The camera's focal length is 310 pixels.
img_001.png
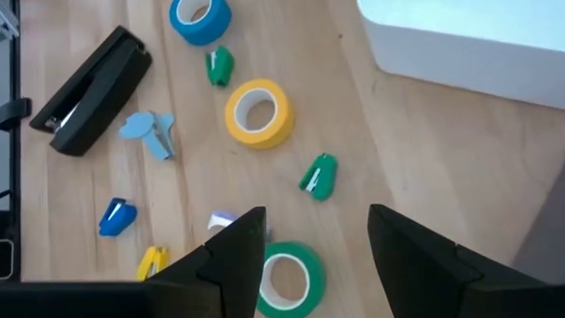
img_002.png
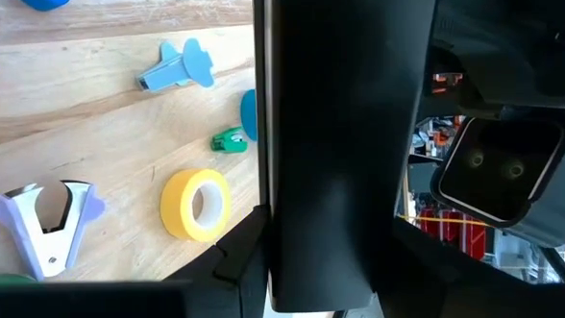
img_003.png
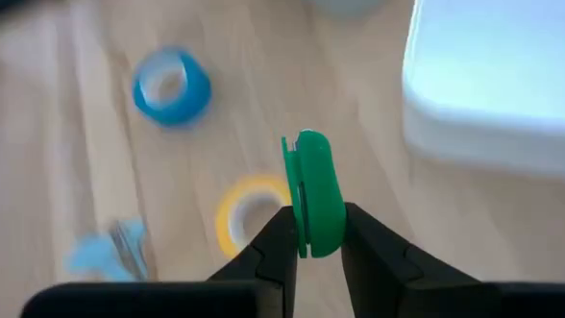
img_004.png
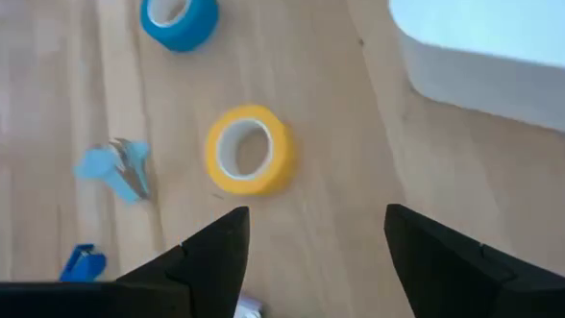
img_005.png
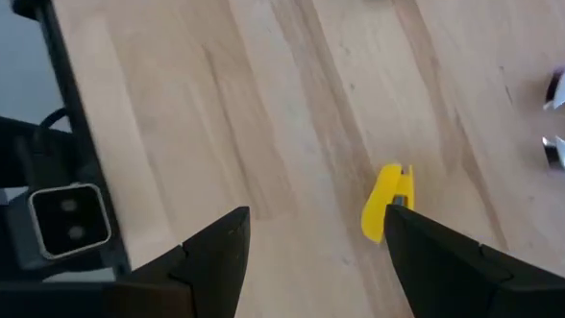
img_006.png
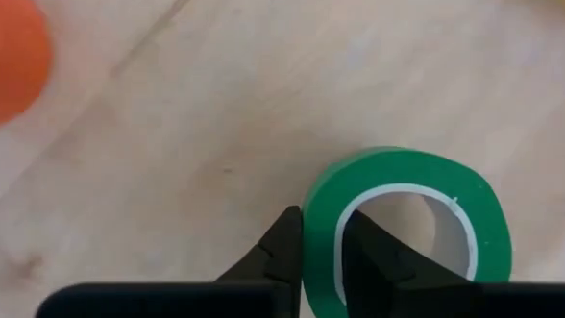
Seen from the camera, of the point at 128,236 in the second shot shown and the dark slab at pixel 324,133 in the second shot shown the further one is the point at 128,236 in the second shot shown.
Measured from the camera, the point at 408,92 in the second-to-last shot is 15.6 centimetres away.
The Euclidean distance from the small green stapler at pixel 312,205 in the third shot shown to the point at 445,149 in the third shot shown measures 13.8 centimetres.
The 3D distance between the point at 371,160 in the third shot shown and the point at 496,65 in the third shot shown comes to 10.8 centimetres.
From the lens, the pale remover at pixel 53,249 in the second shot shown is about 17.3 centimetres away.
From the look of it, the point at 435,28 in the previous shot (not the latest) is 15.0 centimetres from the camera.
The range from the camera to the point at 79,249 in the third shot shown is 21.0 centimetres.
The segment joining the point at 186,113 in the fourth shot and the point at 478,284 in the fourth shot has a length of 24.3 centimetres.
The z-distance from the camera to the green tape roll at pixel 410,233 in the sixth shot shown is 13.3 centimetres.
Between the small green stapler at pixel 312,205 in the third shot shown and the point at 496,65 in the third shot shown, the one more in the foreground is the small green stapler at pixel 312,205 in the third shot shown.
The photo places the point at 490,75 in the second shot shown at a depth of 9.4 centimetres.
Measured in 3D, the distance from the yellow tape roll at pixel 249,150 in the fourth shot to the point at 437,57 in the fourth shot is 14.1 centimetres.
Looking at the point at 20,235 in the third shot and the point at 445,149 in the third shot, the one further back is the point at 20,235 in the third shot.
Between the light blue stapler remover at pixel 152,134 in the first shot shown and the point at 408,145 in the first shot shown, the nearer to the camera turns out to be the point at 408,145 in the first shot shown.
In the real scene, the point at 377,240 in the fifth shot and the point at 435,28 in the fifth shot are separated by 10.6 centimetres, point to point.
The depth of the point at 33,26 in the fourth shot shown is 35.9 centimetres.
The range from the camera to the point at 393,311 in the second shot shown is 7.9 centimetres.
